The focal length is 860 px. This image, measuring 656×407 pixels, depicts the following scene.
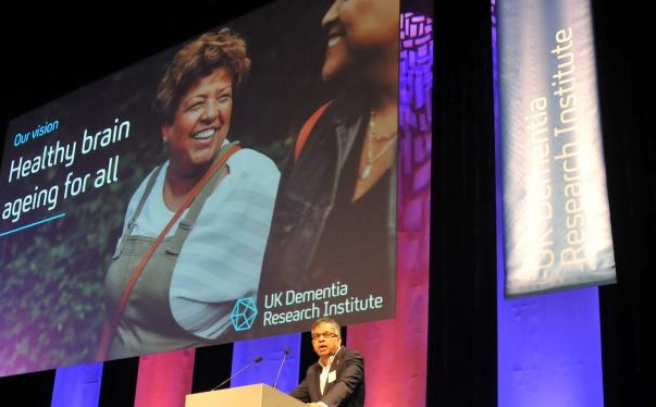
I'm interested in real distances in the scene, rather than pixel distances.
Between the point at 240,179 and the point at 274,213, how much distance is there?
423 millimetres

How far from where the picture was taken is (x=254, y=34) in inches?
245

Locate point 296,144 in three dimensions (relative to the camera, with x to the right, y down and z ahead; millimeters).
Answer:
(-204, -381, 5568)

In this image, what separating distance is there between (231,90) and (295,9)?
2.36 ft

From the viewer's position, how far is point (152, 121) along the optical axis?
21.1ft

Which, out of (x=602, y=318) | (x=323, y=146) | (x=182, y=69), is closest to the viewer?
(x=602, y=318)

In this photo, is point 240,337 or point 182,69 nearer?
point 240,337

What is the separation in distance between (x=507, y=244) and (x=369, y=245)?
777 millimetres

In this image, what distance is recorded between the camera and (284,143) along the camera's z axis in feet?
18.5

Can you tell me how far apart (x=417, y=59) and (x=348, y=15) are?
0.55 meters

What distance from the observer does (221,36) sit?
644 centimetres

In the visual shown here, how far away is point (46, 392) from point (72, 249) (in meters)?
1.71

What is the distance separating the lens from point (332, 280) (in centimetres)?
496

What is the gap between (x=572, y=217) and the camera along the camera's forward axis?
4.60m

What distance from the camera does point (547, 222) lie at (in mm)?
4671

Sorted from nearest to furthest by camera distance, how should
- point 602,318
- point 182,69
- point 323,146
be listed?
point 602,318 < point 323,146 < point 182,69

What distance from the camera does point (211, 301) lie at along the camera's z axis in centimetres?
536

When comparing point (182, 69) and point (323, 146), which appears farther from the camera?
point (182, 69)

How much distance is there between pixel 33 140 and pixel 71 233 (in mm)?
1316

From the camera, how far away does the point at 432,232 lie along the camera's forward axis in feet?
17.3

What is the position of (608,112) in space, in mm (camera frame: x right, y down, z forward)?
(1571, -507, 4844)

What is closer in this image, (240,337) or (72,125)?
(240,337)

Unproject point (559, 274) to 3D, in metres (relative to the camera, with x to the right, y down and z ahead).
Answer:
(1.21, 0.37, 4.49)
